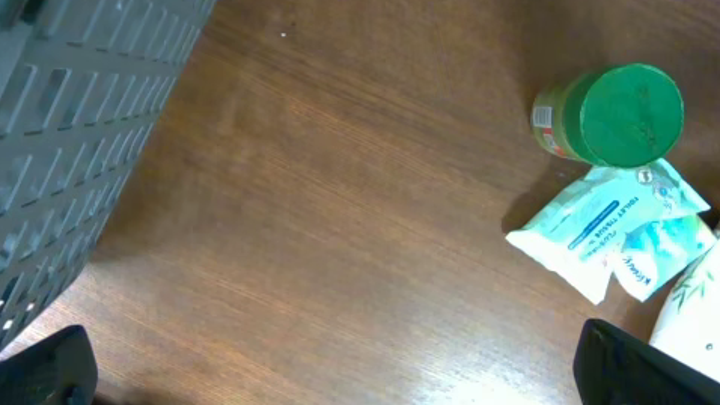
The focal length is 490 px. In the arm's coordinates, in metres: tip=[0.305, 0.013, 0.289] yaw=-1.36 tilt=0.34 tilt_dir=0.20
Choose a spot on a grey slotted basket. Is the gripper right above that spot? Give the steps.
Grey slotted basket: at (47, 98)
Going straight down, the gripper lands at: (337, 177)
Gap right in the image ≈ -0.108 m
Gap up in the image ≈ 0.053 m
Image right, in the arm's axes = (cos(yaw), sin(yaw)) = (cos(-1.36), sin(-1.36)) = (0.209, -0.978)
Image up, in the arm's axes = (-sin(yaw), cos(yaw)) = (0.978, 0.209)
Move = gap right * image right + gap up * image up = -0.108 * (0.209, -0.978) + 0.053 * (0.978, 0.209) = (0.029, 0.117) m
Target = tip + move = (0.305, 0.013) + (0.029, 0.117) = (0.334, 0.130) m
Length of the move = sqrt(0.029^2 + 0.117^2) = 0.121 m
Lined up (within 0.02 m)? 0.121 >= 0.02, so no
